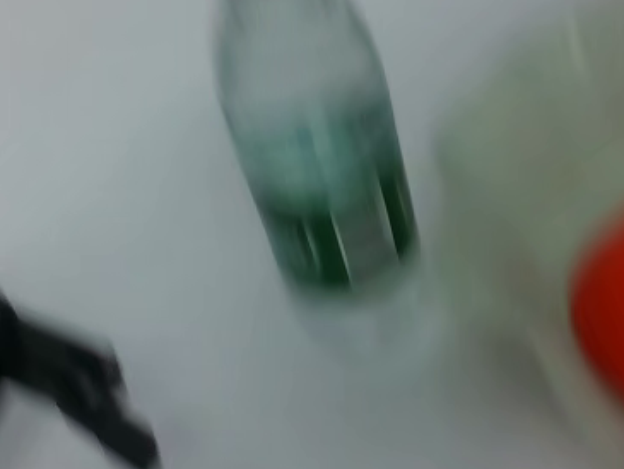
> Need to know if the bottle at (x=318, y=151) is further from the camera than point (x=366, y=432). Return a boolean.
False
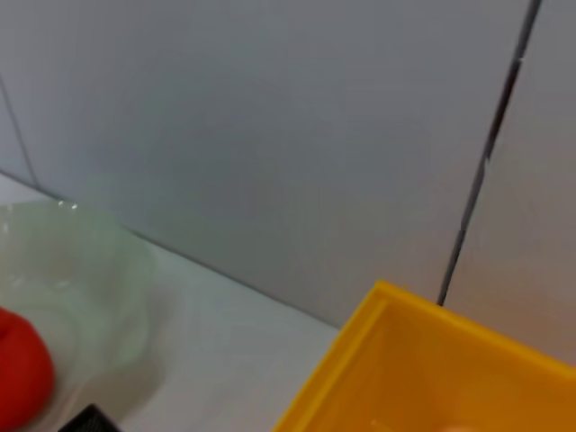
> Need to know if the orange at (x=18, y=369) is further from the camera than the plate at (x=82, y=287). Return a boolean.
False
